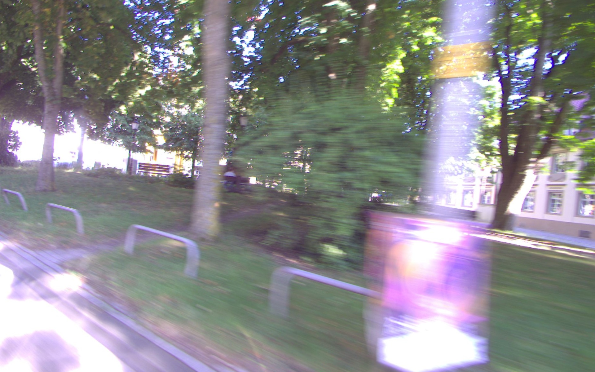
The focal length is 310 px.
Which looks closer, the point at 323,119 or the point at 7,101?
the point at 323,119

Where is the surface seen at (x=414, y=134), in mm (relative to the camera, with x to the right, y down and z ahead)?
(1818, -906, 4827)

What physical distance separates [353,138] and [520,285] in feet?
10.9

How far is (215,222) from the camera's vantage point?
5.55 meters

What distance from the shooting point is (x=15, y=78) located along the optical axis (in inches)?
769

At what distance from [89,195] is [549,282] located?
12510mm

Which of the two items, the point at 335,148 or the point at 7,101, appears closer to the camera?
the point at 335,148

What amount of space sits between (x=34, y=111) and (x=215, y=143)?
1885cm

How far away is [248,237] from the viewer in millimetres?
6337

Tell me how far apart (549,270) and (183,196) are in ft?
35.2

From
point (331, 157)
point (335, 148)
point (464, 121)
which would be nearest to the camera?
point (464, 121)

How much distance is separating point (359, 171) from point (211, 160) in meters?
2.71

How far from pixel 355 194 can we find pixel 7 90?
866 inches

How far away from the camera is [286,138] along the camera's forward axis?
15.1ft

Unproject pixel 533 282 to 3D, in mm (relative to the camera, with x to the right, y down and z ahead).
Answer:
(3641, 1321, 4745)

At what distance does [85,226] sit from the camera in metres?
6.23

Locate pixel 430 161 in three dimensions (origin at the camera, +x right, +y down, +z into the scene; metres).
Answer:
(2.14, -0.52, 4.96)

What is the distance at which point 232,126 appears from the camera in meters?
18.1

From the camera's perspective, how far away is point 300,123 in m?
4.67

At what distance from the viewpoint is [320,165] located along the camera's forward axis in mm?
4290

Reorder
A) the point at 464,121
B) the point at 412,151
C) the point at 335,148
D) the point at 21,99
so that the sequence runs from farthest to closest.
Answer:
the point at 21,99 > the point at 412,151 > the point at 335,148 > the point at 464,121

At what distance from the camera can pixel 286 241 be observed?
6044 mm
